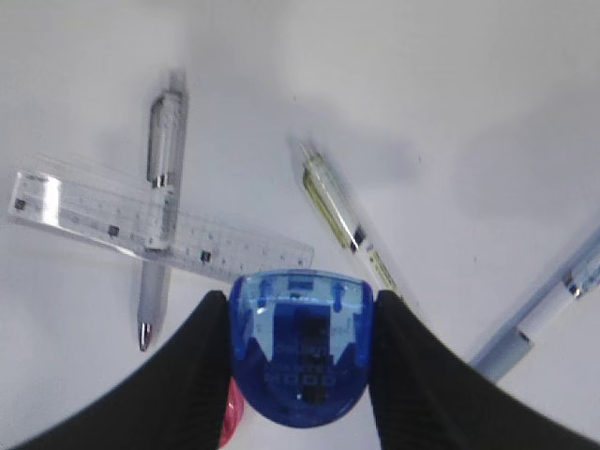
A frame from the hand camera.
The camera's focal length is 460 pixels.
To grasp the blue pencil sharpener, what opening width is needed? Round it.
3 centimeters.

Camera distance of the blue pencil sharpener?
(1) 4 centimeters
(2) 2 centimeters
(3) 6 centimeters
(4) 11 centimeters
(4)

